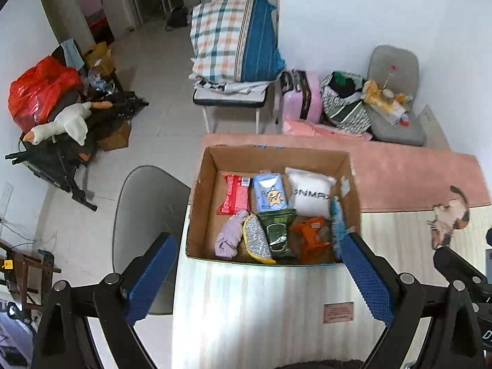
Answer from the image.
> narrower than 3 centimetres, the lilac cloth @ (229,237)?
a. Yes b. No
b
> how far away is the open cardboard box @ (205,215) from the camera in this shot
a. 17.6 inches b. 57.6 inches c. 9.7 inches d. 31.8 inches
a
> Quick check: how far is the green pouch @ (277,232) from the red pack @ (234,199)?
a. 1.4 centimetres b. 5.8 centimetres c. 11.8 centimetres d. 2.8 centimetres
c
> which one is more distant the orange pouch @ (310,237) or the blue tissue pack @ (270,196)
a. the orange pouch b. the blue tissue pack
b
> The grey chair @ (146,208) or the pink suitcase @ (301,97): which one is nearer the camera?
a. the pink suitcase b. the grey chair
b
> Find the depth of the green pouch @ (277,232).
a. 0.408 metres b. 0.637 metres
a
